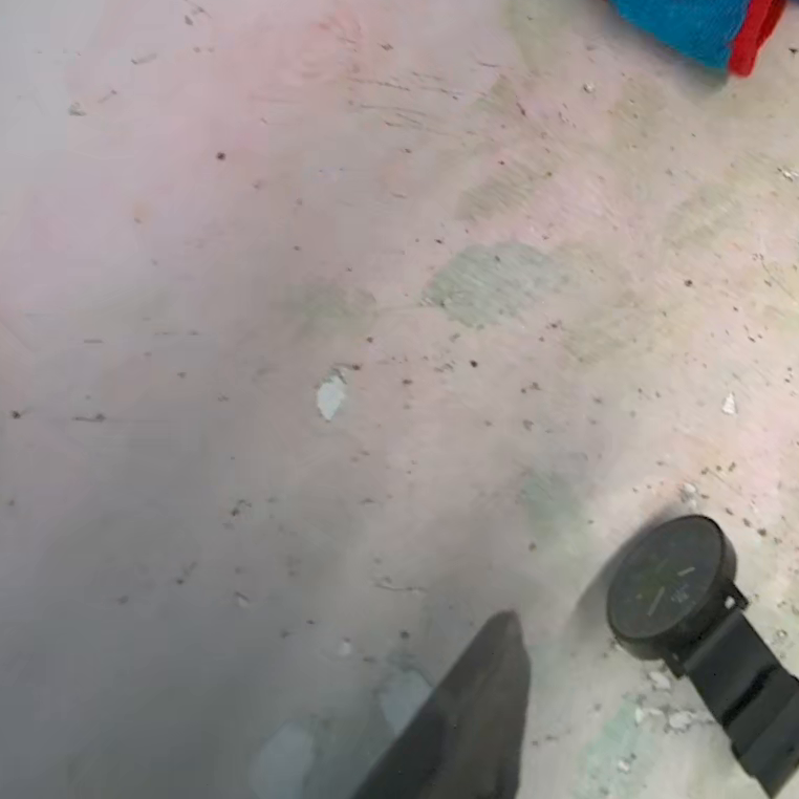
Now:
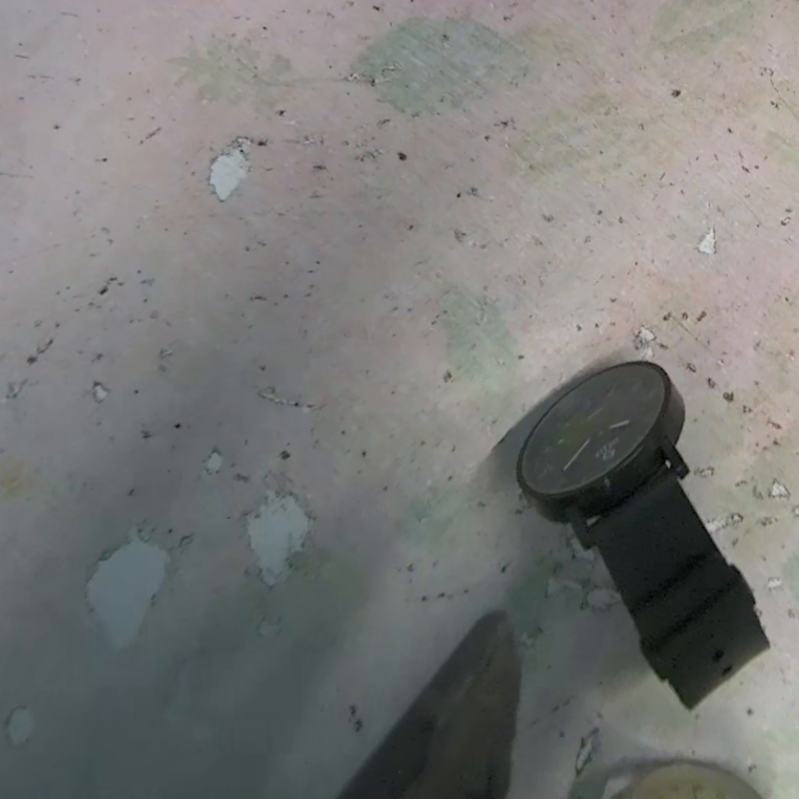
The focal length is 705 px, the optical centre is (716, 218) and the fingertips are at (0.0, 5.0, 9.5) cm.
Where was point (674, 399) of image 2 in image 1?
[727, 544]
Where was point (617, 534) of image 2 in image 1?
[701, 665]
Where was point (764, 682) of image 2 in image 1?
out of view
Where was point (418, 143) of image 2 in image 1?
[486, 350]
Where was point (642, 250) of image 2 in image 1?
[678, 417]
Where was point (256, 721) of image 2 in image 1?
out of view
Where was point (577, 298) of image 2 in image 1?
[630, 465]
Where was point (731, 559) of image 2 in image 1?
[791, 671]
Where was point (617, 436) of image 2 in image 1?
[686, 582]
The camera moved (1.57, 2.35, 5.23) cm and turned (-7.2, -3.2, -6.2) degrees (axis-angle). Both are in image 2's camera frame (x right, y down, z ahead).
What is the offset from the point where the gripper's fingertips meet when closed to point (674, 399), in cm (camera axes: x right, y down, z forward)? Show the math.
Match in image 1: (727, 544)
Lens distortion: small
With the camera's turn undone = (727, 544) rotated by (7.2, 3.2, 6.2) degrees = (736, 444)
Disparity in x = 736 - 674 = 62 px
Pixels from centre = 736 - 716 = 20 px
Depth = (focal length * move right - pixels from centre * move ahead) / disparity = (705 * 1.57 - 20 * 5.23) / 62 = (1106.85 - 104.6) / 62 = 1002.25 / 62 = 16.2 cm
Right of the camera ~ -1.0 cm
Down from the camera ~ 3.8 cm
From the fingertips = (right, down, depth) - fingertips = (-1.0, 3.8, 16.2) - (0.0, 5.0, 9.5) = (-1.0, -1.2, 6.7) cm
Between the fingers? no
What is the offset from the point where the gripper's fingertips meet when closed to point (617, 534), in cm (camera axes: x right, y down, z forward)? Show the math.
Match in image 1: (701, 665)
Lens distortion: small
With the camera's turn undone = (701, 665) rotated by (7.2, 3.2, 6.2) degrees = (700, 547)
Disparity in x = 700 - 617 = 83 px
Pixels from centre = 700 - 716 = -16 px
Depth = (focal length * move right - pixels from centre * move ahead) / disparity = (705 * 1.57 - (-16) * 5.23) / 83 = (1106.85 - (-83.68)) / 83 = 1190.53 / 83 = 14.3 cm
Right of the camera ~ -2.0 cm
Down from the camera ~ 5.9 cm
From the fingertips = (right, down, depth) - fingertips = (-2.0, 5.9, 14.3) - (0.0, 5.0, 9.5) = (-2.0, 0.9, 4.8) cm
Between the fingers? no
